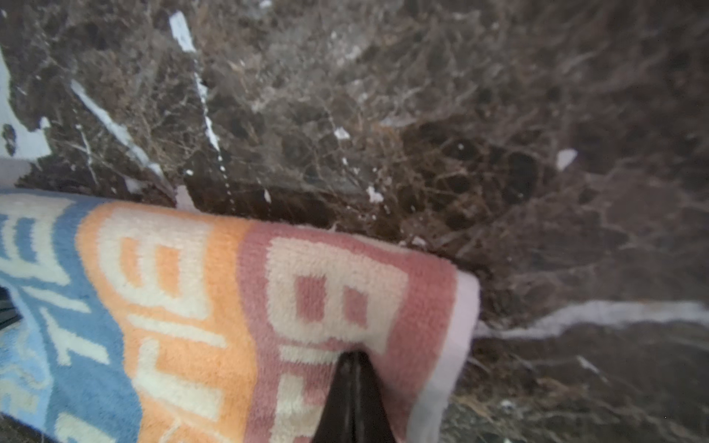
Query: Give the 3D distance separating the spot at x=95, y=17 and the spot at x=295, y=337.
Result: 12.8 centimeters
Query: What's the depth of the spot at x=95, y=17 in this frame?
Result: 8.8 centimeters
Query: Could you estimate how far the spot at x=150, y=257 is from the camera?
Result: 8.8 centimeters
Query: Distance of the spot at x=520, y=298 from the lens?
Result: 7.8 centimeters
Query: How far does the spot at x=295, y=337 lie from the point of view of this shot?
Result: 8.8 centimeters
